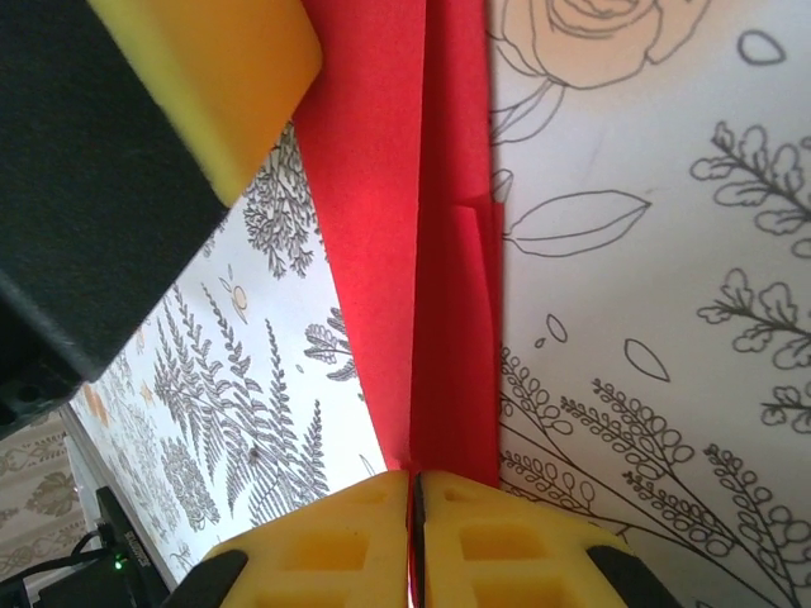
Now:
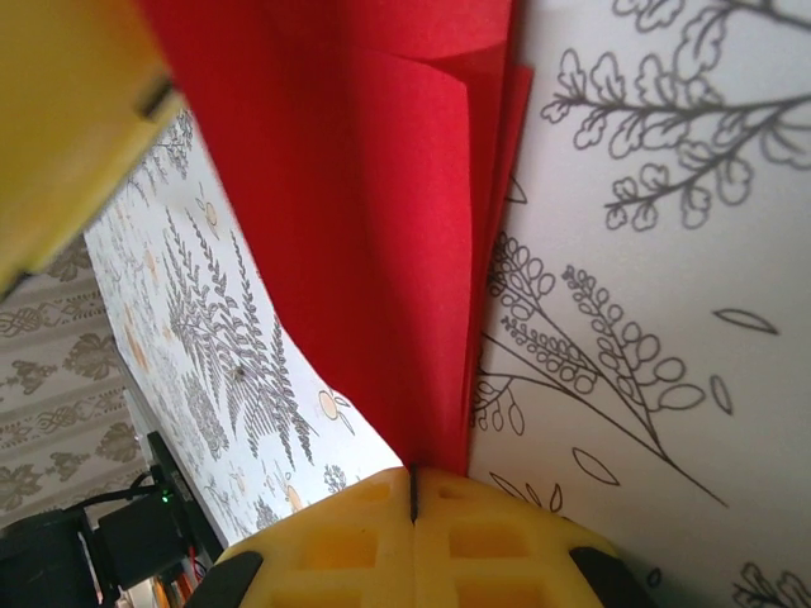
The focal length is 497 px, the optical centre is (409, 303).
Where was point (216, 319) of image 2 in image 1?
[226, 396]
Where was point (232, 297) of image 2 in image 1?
[255, 380]
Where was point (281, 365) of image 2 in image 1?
[316, 458]
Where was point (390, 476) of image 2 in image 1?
on the gripper
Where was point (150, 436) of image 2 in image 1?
[99, 492]
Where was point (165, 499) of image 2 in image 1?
[118, 565]
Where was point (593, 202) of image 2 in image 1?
[749, 397]
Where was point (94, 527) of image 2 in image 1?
[33, 600]
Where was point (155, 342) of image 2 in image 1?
[125, 399]
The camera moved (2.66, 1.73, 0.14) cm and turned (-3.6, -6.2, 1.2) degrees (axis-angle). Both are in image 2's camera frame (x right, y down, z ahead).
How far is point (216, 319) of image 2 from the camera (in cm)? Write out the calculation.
Match in image 1: (226, 396)
Lens distortion: small
Without the rotation = (226, 396) rotated by (3.6, 6.2, -1.2) degrees = (288, 365)
Shift in x = 288 - 216 = 72 px
Pixels from centre = 288 - 409 = -121 px
Depth = (focal length · move right - pixels from centre · move ahead) / shift = (497 · 2.66 - (-121) · 0.14) / 72 = (1322.02 - (-16.94)) / 72 = 1338.96 / 72 = 18.6 cm
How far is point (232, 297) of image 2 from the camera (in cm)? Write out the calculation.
Match in image 1: (255, 380)
Lens distortion: small
Without the rotation = (255, 380) rotated by (3.6, 6.2, -1.2) degrees = (314, 349)
Shift in x = 314 - 232 = 82 px
Pixels from centre = 314 - 409 = -95 px
Depth = (focal length · move right - pixels from centre · move ahead) / shift = (497 · 2.66 - (-95) · 0.14) / 82 = (1322.02 - (-13.3)) / 82 = 1335.32 / 82 = 16.3 cm
